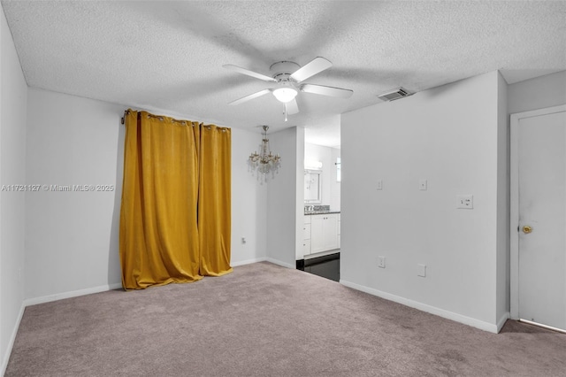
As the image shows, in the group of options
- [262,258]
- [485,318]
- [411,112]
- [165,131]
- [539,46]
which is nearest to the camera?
[539,46]

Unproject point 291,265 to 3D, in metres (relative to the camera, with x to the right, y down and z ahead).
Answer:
(0.14, 1.24, 4.65)

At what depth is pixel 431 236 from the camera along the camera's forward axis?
2.94 meters

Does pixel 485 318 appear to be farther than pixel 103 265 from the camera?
No

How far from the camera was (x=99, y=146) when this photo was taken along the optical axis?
3.49 metres

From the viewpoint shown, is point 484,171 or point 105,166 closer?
point 484,171

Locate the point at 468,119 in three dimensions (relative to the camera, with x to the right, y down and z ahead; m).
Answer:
(1.73, -0.65, 2.69)

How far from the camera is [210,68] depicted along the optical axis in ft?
8.32

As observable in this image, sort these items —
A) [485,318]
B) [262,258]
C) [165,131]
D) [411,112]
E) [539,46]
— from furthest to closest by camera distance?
1. [262,258]
2. [165,131]
3. [411,112]
4. [485,318]
5. [539,46]

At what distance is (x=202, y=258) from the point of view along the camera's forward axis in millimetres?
4098

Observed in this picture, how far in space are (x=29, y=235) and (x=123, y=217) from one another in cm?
88

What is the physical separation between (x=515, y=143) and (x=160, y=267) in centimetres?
420

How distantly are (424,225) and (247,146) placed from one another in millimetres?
3065

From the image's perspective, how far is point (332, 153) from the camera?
6.79 metres

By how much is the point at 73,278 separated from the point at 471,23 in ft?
14.4

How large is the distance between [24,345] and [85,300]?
0.96 meters

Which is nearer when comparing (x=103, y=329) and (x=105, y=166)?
(x=103, y=329)

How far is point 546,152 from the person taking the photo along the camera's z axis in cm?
261

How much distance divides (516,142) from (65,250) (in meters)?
4.85

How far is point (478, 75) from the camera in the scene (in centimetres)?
262

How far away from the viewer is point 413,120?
3117mm

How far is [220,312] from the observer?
2.85 meters

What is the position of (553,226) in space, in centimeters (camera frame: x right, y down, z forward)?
(242, 34, 258)
